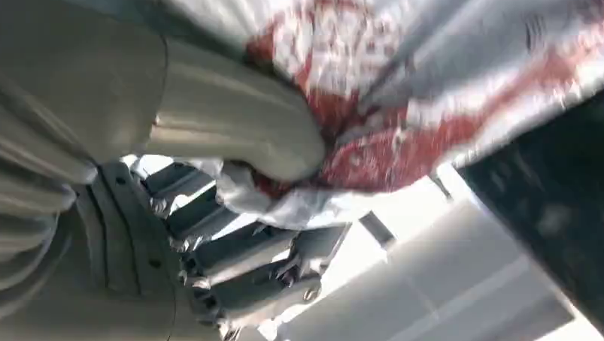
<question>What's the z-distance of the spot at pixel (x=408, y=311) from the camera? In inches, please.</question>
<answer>122.9</answer>
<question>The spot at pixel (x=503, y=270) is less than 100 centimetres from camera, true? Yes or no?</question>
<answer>No</answer>
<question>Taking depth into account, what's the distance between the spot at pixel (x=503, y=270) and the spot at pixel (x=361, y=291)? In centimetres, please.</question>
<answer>127.8</answer>
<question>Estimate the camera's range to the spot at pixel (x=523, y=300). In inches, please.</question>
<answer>111.1</answer>
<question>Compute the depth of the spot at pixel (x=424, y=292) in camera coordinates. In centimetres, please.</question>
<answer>306.4</answer>
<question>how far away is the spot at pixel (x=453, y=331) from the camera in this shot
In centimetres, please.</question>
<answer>301.5</answer>
